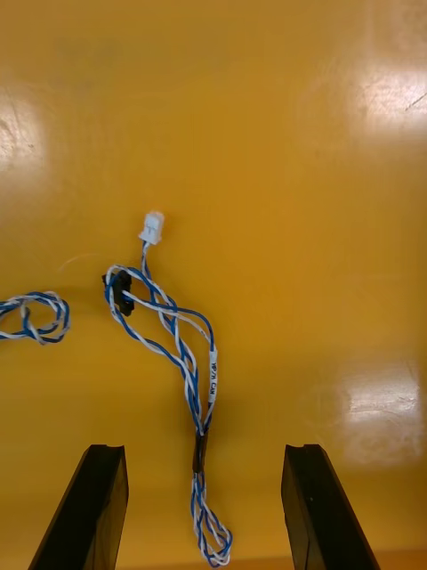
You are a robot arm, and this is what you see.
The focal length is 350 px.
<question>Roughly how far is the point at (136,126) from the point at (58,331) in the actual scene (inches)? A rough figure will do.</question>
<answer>3 inches</answer>
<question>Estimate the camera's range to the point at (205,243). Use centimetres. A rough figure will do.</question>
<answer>11 centimetres</answer>
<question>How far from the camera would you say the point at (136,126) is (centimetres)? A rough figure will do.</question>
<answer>10 centimetres</answer>
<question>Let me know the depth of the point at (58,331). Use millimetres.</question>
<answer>113 millimetres</answer>
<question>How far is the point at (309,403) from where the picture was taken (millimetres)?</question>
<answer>132 millimetres</answer>
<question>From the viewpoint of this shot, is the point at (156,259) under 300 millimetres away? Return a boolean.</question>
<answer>true</answer>
